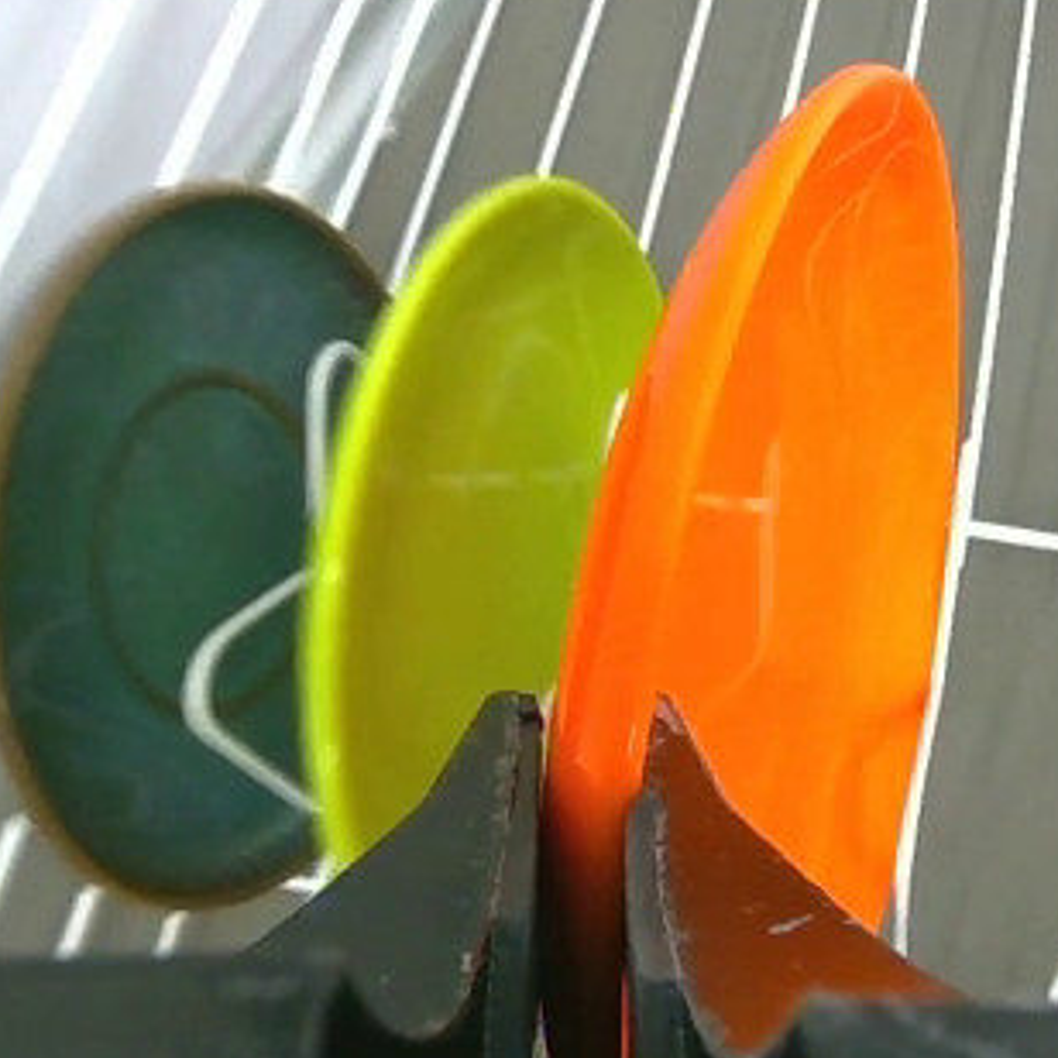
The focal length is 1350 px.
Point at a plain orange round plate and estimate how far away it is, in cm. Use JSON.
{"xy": [771, 520], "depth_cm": 19.5}
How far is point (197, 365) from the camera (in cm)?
25.1
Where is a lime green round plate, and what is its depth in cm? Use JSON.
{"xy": [510, 345], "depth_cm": 22.8}
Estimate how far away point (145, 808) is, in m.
0.247
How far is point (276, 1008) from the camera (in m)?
0.039
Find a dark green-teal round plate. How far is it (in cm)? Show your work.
Location: (135, 503)
Endpoints: (113, 887), (200, 188)
Span in the image = √((200 - 113)² + (887 - 188)²) = 704 px
True span ≈ 12.6 cm
Distance from the camera = focal length · true span / span in the image = 1350 · 12.6 / 704 = 24.2 cm
